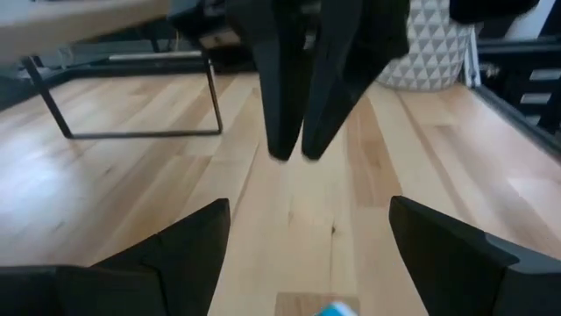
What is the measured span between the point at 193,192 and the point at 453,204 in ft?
0.69

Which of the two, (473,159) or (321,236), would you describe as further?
(473,159)

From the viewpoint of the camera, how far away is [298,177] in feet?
0.84

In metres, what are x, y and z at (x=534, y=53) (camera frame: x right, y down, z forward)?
(0.428, -0.182, 0.479)

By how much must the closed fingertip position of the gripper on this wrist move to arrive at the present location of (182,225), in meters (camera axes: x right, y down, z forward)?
(-0.039, -0.001, -0.029)

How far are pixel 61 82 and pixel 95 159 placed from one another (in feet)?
1.30

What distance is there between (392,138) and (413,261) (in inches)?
9.16

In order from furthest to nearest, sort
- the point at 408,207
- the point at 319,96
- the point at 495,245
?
the point at 319,96 → the point at 408,207 → the point at 495,245

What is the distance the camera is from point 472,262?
0.07 metres

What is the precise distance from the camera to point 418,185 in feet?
0.77

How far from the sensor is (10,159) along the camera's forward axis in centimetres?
32.3

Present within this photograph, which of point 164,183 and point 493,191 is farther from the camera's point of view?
point 164,183

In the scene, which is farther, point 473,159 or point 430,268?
point 473,159

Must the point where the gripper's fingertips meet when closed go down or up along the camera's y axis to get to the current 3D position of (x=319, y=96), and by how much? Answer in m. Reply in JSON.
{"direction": "up", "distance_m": 0.047}

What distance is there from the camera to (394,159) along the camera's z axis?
10.62 inches

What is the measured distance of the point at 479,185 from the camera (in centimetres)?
23.0

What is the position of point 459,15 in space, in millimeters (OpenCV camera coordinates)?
(89, -73, 141)

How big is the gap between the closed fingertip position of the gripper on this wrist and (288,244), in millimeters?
94

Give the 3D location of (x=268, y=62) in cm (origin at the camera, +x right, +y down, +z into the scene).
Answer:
(-0.7, -4.7, 13.4)

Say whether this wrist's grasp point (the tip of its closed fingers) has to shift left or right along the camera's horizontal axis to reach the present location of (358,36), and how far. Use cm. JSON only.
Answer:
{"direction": "right", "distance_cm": 2.2}

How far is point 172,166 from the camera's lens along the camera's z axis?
28.7 cm

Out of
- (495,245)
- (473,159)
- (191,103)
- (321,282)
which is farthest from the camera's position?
(191,103)

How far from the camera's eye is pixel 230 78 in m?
0.52

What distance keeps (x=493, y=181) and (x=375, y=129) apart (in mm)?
125

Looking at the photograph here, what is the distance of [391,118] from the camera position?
1.126 ft

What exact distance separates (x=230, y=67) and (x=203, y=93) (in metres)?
0.27

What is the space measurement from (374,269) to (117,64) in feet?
2.14
